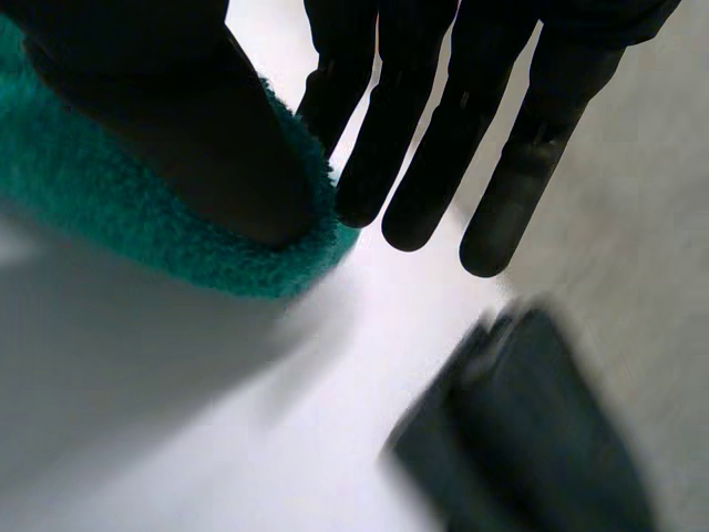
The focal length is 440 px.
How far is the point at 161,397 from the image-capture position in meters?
0.15

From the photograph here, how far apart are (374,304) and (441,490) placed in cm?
12.1

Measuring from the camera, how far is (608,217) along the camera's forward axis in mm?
563

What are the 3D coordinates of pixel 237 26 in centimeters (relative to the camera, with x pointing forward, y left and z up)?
(37.1, 9.7, 20.2)

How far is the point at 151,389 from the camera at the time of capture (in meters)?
0.15

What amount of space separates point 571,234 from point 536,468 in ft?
1.38

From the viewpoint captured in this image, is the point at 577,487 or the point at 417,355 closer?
the point at 577,487

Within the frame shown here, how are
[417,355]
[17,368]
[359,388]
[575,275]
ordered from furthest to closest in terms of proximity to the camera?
[575,275] > [417,355] > [359,388] > [17,368]

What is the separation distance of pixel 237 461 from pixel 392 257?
0.23m

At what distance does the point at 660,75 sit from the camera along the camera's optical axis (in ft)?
1.66

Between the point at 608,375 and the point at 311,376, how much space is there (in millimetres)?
556

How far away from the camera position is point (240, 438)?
169mm

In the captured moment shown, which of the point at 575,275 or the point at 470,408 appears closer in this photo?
the point at 470,408

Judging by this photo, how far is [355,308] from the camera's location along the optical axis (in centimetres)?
27.9

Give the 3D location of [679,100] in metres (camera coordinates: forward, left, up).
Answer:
(0.504, -0.384, 0.189)

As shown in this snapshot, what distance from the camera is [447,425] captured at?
25.0 cm

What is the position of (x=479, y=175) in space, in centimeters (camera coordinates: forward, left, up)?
(61.8, -18.2, 12.3)

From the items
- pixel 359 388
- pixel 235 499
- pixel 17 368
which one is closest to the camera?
pixel 17 368

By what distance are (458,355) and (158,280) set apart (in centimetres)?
24.5

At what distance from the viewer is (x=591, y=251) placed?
58.1 cm

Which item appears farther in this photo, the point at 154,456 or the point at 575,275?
the point at 575,275

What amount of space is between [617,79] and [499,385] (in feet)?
1.51

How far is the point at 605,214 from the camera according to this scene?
564 millimetres
